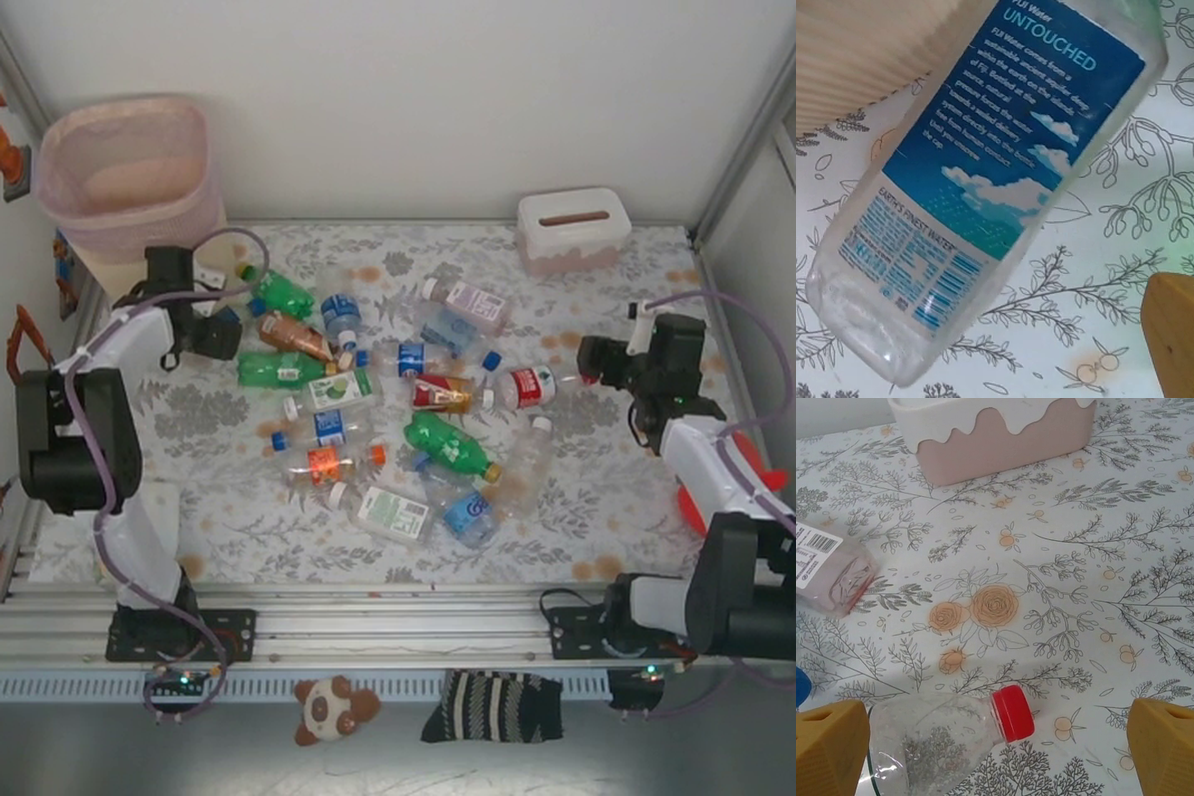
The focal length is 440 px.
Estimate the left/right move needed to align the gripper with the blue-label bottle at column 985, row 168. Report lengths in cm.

right: 0.7 cm

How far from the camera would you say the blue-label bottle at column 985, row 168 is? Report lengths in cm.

about 11.0 cm

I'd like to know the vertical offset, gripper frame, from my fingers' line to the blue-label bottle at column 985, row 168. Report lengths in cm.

up: 1.7 cm

